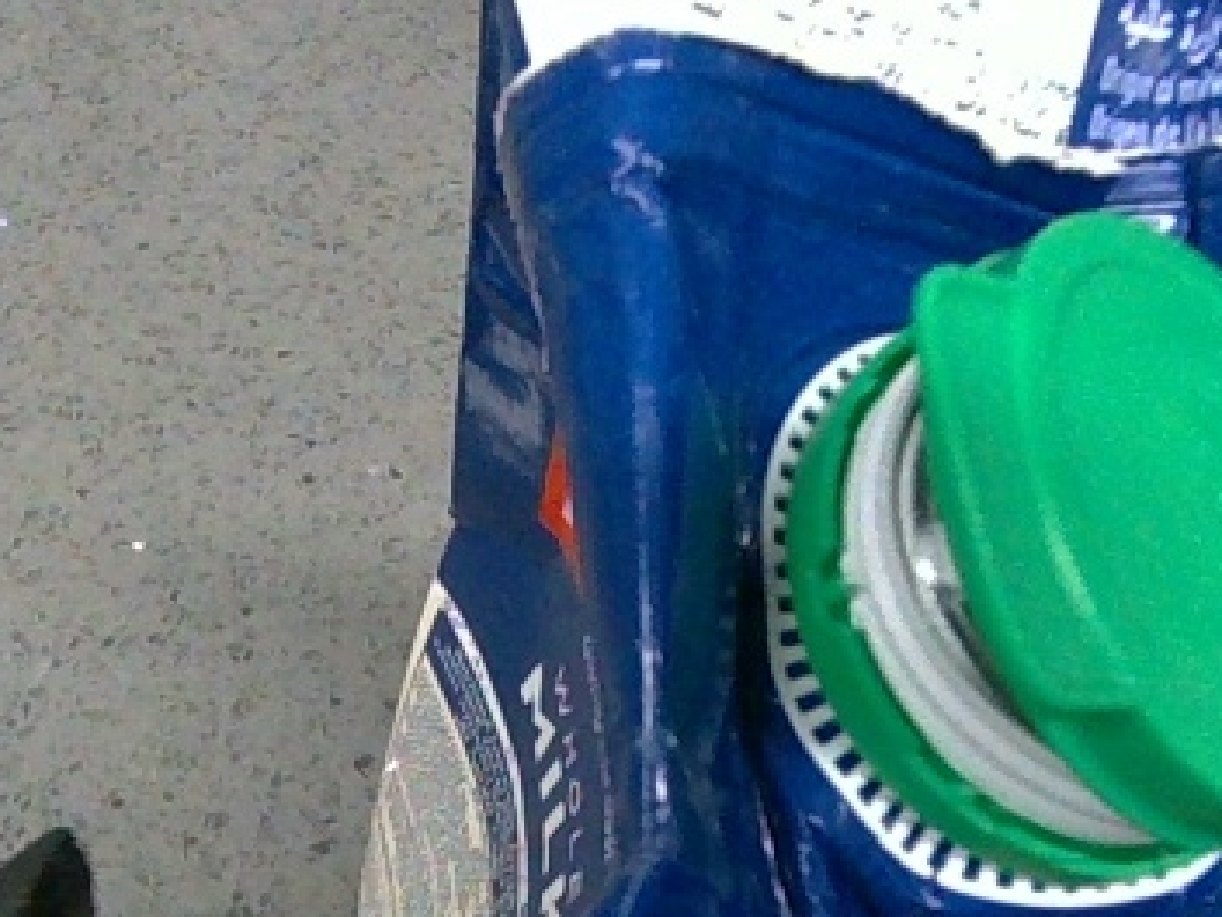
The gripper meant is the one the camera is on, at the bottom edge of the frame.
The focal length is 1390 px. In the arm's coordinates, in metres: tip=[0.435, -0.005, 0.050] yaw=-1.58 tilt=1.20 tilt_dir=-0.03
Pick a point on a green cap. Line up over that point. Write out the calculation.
Green cap: pixel (1154, 564)
Spot straight below the gripper: (632, 887)
Error right in the image: about 0.014 m
Error up in the image: about -0.010 m, after correcting for the viewing angle (in raw pixels, the point is above the landing spot)
Image right, in the arm's axes = (cos(yaw), sin(yaw)) = (cos(-1.58), sin(-1.58)) = (-0.009, -1.000)
Image up, in the arm's axes = (-sin(yaw), cos(yaw)) = (1.000, -0.009)
Move = error right * image right + error up * image up = 0.014 * (-0.009, -1.000) + (-0.010) * (1.000, -0.009) = (-0.010, -0.014) m
Goal = tip + move = (0.435, -0.005) + (-0.010, -0.014) = (0.425, -0.019) m
Distance to move = sqrt((-0.010)^2 + (-0.014)^2) = 0.017 m
Lined up before the move (within 0.02 m)? 0.017 < 0.02, so yes
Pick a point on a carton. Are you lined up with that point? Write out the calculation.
Carton: pixel (946, 828)
Spot straight below the gripper: (632, 887)
Error right in the image: about 0.009 m
Error up in the image: about -0.015 m, after correcting for the viewing angle (in raw pixels, the point is above the landing spot)
Image right, in the arm's axes = (cos(yaw), sin(yaw)) = (cos(-1.58), sin(-1.58)) = (-0.009, -1.000)
Image up, in the arm's axes = (-sin(yaw), cos(yaw)) = (1.000, -0.009)
Move = error right * image right + error up * image up = 0.009 * (-0.009, -1.000) + (-0.015) * (1.000, -0.009) = (-0.015, -0.009) m
Goal = tip + move = (0.435, -0.005) + (-0.015, -0.009) = (0.420, -0.014) m
Distance to move = sqrt((-0.015)^2 + (-0.009)^2) = 0.017 m
Lined up (within 0.02 m)? 0.017 < 0.02, so yes
